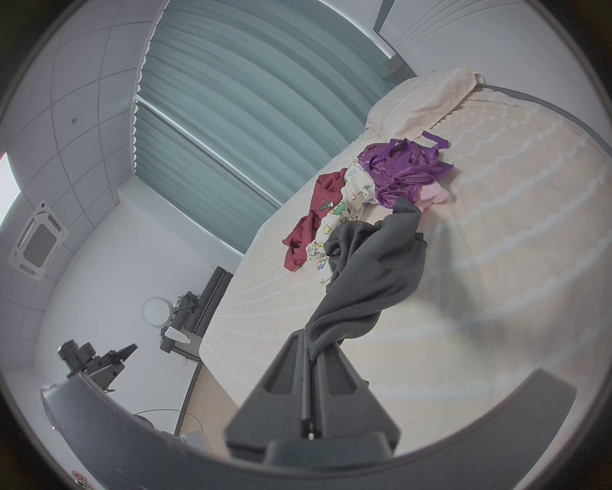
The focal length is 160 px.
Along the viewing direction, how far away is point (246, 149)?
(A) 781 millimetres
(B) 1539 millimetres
(B)
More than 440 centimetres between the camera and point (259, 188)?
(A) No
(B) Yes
(A)
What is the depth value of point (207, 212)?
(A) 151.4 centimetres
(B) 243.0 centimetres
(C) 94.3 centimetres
(B)
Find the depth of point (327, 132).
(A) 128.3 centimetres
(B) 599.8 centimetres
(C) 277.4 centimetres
(A)
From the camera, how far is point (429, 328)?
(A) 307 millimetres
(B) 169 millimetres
(B)
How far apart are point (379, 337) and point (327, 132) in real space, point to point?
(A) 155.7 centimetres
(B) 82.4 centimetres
(A)
